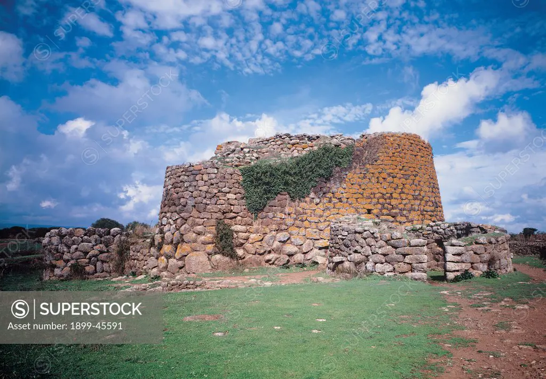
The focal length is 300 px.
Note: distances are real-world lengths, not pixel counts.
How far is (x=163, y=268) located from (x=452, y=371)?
34.9ft

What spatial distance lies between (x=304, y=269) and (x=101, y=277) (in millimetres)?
7669

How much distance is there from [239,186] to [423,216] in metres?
9.23

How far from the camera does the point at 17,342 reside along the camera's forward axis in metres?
4.02

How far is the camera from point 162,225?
12797 mm

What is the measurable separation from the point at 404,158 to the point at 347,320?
12016 mm

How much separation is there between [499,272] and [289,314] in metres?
6.51

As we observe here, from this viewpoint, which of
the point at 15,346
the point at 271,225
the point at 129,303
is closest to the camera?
the point at 15,346

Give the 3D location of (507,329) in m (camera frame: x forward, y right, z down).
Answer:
(4.23, 3.33, 1.99)

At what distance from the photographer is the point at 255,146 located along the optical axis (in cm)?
1592

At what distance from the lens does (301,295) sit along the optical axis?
22.6 feet

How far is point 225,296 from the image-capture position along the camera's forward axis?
280 inches

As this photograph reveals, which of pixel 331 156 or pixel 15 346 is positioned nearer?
pixel 15 346

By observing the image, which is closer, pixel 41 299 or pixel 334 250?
pixel 41 299

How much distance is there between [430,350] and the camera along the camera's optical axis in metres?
3.64

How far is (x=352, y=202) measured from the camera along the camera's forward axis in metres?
14.1

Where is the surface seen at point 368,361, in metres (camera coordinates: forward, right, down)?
(3.41, 1.09, 1.97)

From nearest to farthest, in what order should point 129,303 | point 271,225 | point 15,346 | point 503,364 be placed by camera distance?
1. point 503,364
2. point 15,346
3. point 129,303
4. point 271,225

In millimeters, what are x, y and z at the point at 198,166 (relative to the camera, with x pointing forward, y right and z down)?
(12922, -3245, -997)

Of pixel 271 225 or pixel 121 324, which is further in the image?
pixel 271 225

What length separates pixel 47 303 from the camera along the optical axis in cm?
619

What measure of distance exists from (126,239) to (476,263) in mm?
11965

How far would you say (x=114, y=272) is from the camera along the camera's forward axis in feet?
37.0
